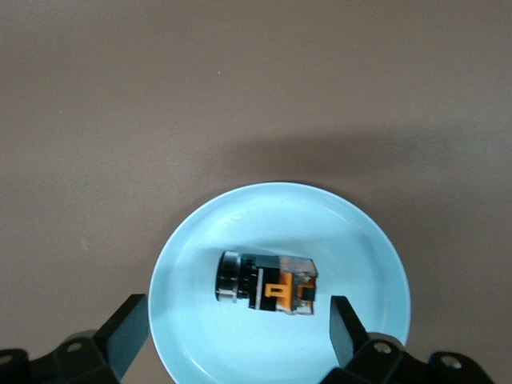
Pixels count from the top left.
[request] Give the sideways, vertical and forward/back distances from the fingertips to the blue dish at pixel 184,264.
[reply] The TCP reaches the blue dish at pixel 184,264 after a tool-frame translation of 1.8in to the left, 0.2in up and 2.6in forward.
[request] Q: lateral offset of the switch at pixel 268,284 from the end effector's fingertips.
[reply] The side-to-side move that centers the gripper on the switch at pixel 268,284 is 0.7in to the right.
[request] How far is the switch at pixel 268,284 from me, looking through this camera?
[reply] The estimated depth of the switch at pixel 268,284 from the camera is 8.0in.
